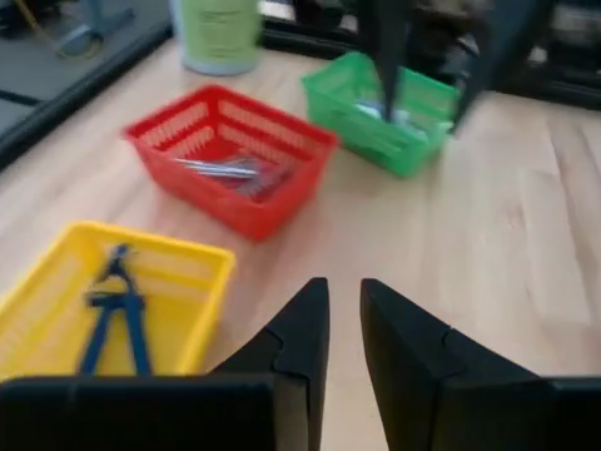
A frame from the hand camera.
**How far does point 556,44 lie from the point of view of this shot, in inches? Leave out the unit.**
8.8

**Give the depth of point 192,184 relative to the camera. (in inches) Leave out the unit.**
12.8

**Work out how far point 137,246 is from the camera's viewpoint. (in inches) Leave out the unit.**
10.4

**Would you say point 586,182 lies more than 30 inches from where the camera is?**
No.

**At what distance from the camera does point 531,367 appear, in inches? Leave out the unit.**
10.8

